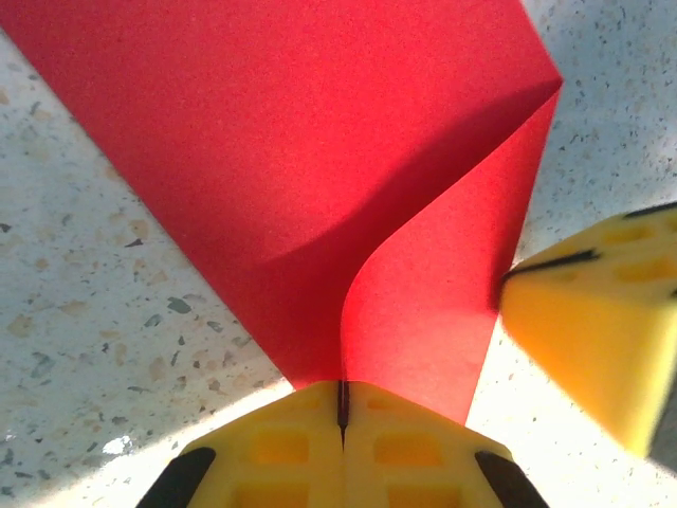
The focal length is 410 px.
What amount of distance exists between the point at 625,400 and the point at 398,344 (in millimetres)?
54

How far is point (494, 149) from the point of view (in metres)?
0.12

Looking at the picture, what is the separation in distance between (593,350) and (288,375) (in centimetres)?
6.9

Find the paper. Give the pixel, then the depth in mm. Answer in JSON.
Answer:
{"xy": [317, 148], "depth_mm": 95}

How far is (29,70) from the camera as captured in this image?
70mm

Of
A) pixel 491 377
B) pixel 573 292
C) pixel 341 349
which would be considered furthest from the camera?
pixel 491 377

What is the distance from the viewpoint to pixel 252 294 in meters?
0.10

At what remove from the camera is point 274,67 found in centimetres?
8.7

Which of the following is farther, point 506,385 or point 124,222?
point 506,385

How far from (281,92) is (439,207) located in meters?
0.05

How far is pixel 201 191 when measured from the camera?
0.09 m

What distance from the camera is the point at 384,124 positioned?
3.99 inches

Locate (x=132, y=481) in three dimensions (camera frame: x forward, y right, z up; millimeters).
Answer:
(92, -47, -52)

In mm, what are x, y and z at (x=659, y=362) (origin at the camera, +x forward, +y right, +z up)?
(72, 57, -19)

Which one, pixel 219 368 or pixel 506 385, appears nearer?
pixel 219 368

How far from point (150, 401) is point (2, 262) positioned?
0.132 ft

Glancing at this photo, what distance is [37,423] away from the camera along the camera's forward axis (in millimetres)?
81

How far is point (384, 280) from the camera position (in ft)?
0.36
